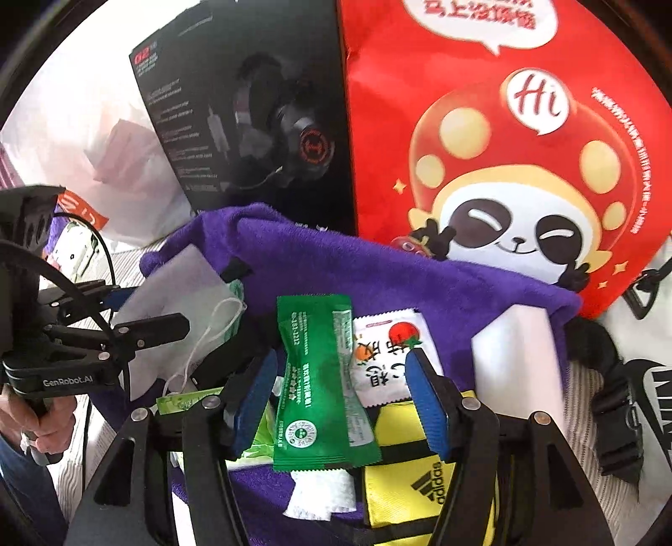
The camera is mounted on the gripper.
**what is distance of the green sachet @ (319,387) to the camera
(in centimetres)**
14.0 cm

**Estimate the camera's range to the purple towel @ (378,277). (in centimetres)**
18.8 cm

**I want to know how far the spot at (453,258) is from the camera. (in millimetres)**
167 mm

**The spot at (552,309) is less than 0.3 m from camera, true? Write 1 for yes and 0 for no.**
1

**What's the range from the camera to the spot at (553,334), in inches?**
5.1 in

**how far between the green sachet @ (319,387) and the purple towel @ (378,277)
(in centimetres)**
8.9 cm

